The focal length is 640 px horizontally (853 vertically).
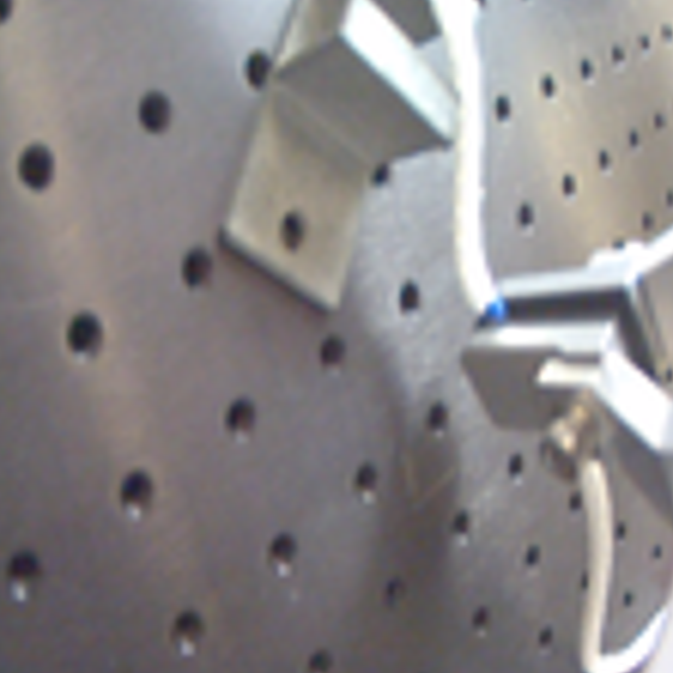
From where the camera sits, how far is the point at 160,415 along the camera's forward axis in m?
0.120

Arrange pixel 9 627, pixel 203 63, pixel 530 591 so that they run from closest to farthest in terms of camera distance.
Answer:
pixel 9 627 < pixel 203 63 < pixel 530 591

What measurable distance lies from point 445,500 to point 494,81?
0.291 ft

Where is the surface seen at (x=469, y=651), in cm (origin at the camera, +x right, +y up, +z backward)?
(3.8, -6.8, -17.1)

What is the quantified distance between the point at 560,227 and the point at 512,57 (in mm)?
43

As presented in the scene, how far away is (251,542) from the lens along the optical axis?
0.131 metres

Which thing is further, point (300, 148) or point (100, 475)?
point (300, 148)

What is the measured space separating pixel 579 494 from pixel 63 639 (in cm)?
16.3

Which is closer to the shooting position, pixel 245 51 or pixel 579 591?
pixel 245 51

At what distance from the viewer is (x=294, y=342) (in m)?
0.137

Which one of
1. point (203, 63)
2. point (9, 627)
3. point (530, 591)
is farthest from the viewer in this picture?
point (530, 591)

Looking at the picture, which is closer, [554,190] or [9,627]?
[9,627]

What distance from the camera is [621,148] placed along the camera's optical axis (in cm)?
21.3

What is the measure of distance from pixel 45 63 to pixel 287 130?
5.1cm

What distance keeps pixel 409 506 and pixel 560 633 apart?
0.272 feet

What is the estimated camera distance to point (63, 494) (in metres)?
0.108

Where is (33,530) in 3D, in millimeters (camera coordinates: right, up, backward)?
(-55, -26, -105)

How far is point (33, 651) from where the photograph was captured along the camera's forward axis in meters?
0.104

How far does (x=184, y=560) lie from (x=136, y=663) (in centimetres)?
1.9

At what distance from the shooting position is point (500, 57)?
0.570 feet

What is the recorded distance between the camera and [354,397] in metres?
0.146

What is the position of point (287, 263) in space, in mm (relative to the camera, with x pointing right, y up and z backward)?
(-10, 11, -132)

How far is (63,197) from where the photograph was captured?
4.25 inches
